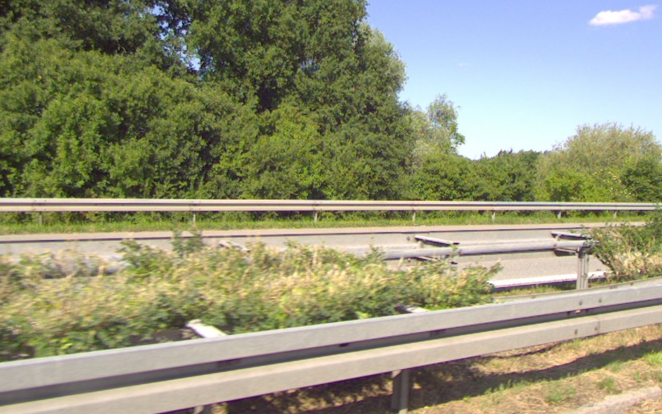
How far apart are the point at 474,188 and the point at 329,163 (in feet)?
29.0

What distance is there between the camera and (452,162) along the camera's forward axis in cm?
2578

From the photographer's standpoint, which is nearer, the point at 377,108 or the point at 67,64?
the point at 67,64

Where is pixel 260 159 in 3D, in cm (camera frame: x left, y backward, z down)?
(235, -1964, -153)

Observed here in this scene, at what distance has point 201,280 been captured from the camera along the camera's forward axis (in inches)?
126

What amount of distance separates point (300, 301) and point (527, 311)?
1717 millimetres

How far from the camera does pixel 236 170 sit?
63.9 ft

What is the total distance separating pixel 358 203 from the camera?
19.4 metres

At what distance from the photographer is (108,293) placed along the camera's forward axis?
296cm

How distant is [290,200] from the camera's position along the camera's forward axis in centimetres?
1804

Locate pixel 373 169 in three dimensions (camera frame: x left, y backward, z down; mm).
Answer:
(-1535, -22287, -1336)

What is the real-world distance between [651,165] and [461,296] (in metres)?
40.2

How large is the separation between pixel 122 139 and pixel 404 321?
634 inches

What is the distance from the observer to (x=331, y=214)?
22.0 meters

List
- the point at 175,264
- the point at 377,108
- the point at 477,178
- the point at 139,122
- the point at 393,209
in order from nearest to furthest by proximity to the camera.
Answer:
the point at 175,264
the point at 139,122
the point at 393,209
the point at 477,178
the point at 377,108

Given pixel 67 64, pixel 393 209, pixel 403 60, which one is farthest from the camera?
pixel 403 60

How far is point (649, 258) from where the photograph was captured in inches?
231

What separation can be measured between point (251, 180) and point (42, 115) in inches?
247

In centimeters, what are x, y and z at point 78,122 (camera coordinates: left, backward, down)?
(733, -1670, -236)

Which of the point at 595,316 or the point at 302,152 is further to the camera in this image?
the point at 302,152

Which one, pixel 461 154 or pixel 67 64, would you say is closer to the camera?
pixel 67 64

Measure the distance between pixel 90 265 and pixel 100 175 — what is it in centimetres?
1490

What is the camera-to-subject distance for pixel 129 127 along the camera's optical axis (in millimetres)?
18018
